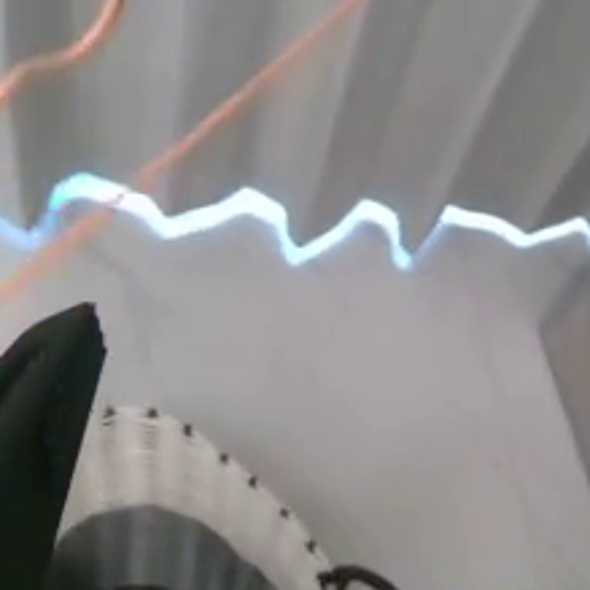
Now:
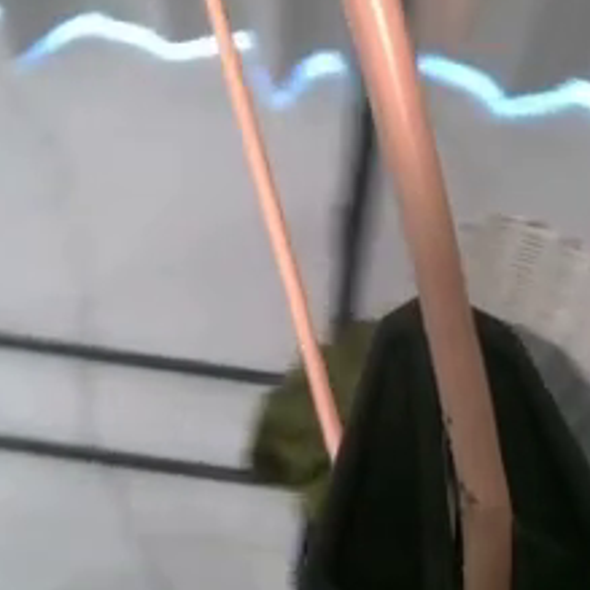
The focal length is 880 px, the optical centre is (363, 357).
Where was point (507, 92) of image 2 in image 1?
[167, 213]
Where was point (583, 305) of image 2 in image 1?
[216, 493]
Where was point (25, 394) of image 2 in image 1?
out of view
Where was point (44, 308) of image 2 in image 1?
out of view
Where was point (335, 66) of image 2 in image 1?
out of view
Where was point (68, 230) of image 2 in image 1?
out of view
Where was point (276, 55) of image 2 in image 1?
out of view
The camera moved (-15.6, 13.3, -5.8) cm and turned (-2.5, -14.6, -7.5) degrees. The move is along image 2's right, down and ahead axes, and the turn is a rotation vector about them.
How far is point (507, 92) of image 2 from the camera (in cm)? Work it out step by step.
Match in image 1: (167, 213)
Lens distortion: small
With the camera's turn undone = (167, 213) rotated by (2.5, 14.6, 7.5) degrees = (416, 167)
Shift in x = 416 - 507 = -91 px
Pixels from centre = 416 - 363 = 53 px
Depth = (focal length * move right - pixels from centre * move ahead) / shift = (880 * (-15.6) - 53 * (-5.8)) / (-91) = (-13728 - (-307.4)) / (-91) = -13420.6 / (-91) = 147.5 cm
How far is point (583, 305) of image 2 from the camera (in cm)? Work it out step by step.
Match in image 1: (216, 493)
Lens distortion: small
With the camera's turn undone = (216, 493) rotated by (2.5, 14.6, 7.5) degrees = (428, 447)
Shift in x = 428 - 583 = -155 px
Pixels from centre = 428 - 363 = 65 px
Depth = (focal length * move right - pixels from centre * move ahead) / shift = (880 * (-15.6) - 65 * (-5.8)) / (-155) = (-13728 - (-377)) / (-155) = -13351 / (-155) = 86.1 cm
